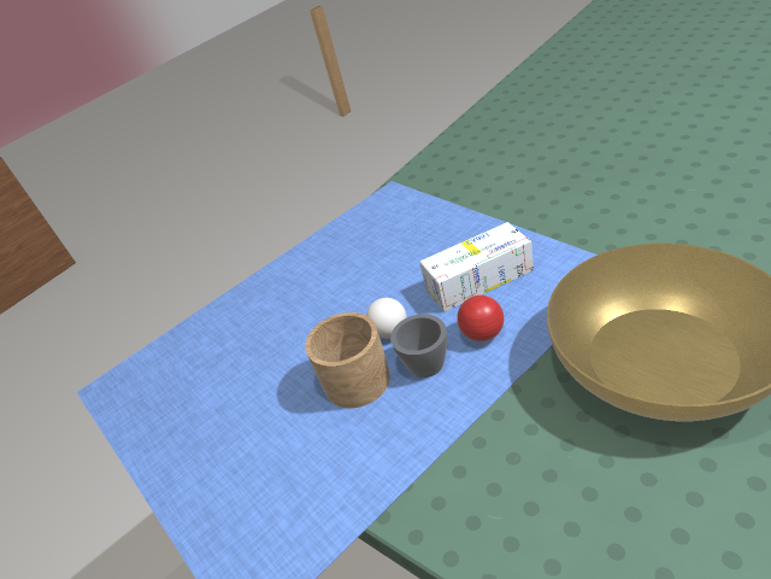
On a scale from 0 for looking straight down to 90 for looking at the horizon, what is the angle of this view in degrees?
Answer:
51
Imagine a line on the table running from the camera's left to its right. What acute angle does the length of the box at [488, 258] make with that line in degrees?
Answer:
23
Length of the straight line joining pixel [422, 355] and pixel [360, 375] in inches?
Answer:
2
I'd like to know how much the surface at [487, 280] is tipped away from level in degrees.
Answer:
90
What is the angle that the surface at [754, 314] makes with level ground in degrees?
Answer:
51
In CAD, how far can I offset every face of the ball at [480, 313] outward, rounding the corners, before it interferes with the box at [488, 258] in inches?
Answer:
1
